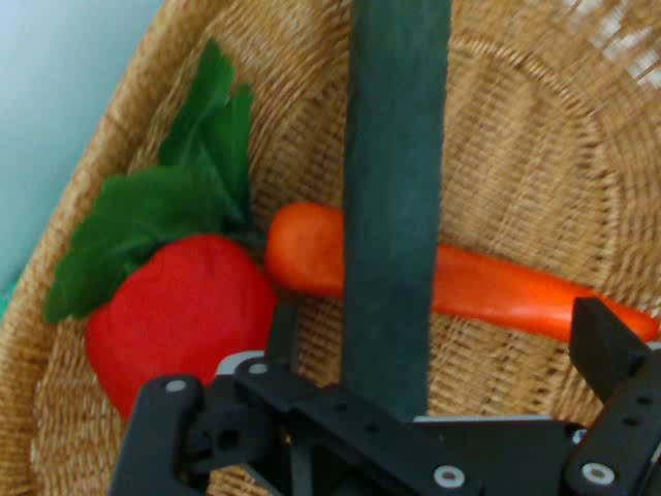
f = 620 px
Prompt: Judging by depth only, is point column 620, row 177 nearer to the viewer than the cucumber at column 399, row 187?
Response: nope

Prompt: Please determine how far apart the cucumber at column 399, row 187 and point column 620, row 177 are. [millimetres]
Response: 132 mm

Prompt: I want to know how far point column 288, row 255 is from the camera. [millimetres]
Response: 266 mm

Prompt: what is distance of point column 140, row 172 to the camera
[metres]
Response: 0.257 m

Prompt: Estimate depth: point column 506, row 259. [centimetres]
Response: 29.5 cm

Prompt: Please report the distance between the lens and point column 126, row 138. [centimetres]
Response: 25.8 cm

